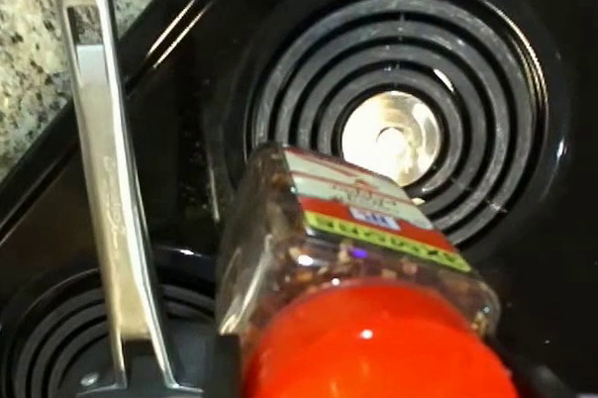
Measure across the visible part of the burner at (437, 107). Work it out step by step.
Physical size ≈ 14.5 cm
Endpoints: (291, 39), (535, 153)
Size in pixels = √((535 - 291)² + (153 - 39)²) = 269 px
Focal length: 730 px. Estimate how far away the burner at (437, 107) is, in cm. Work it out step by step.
Distance = focal length × physical size / size in pixels = 730 × 14.5 / 269 = 39.3 cm
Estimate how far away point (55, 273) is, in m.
0.456
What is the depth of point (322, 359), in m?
0.145
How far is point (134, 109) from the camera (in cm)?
41.0
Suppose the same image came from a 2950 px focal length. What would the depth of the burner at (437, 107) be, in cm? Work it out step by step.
Distance = focal length × physical size / size in pixels = 2950 × 14.5 / 269 = 159.0 cm
